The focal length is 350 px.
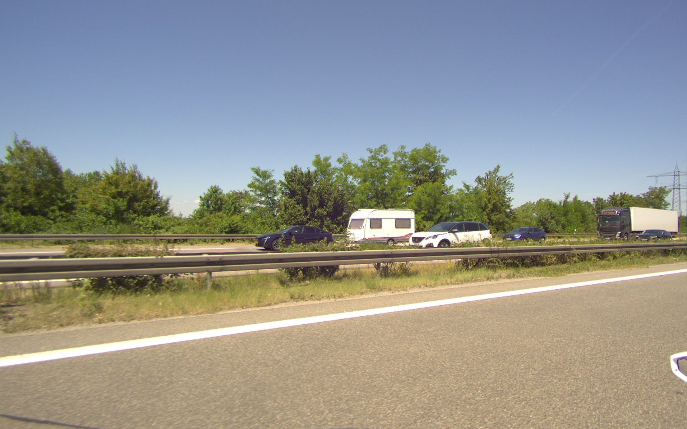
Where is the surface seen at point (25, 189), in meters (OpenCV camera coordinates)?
(-21.17, -1.75, 23.26)

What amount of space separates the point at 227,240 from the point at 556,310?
22753mm

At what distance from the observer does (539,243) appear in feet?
38.8

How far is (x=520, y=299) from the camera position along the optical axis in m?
6.62

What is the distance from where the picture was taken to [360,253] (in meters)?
8.27

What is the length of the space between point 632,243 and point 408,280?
13262 millimetres

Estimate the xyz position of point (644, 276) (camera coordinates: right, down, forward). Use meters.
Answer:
(8.29, 1.60, 9.80)

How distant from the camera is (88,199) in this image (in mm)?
24260

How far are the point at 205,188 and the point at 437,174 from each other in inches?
1132

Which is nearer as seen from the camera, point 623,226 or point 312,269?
point 312,269

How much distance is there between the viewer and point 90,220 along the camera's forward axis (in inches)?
926

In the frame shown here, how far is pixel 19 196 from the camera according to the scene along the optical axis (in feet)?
74.7

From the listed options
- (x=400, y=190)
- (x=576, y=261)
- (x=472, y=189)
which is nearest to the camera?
(x=576, y=261)

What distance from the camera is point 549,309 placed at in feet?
19.5

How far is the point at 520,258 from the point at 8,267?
1278 centimetres

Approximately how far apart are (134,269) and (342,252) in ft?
13.3

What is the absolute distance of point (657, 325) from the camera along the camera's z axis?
16.8 feet

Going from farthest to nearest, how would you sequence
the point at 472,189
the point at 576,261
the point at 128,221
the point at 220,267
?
the point at 472,189 → the point at 128,221 → the point at 576,261 → the point at 220,267

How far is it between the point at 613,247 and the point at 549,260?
554 cm

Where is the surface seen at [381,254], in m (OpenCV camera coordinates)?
(0.86, 0.86, 8.57)

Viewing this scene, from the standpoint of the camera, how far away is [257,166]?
31263 mm

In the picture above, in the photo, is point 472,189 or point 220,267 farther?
point 472,189

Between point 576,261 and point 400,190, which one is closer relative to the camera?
point 576,261
